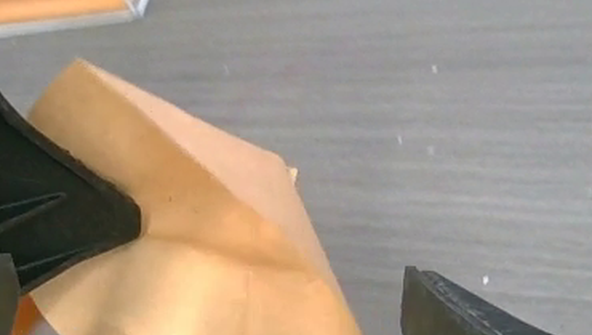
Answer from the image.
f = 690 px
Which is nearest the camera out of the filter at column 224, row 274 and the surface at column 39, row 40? The filter at column 224, row 274 is nearer the lens.
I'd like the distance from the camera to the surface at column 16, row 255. I'd say 201 mm.
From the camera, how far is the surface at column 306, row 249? It's about 215 mm away.
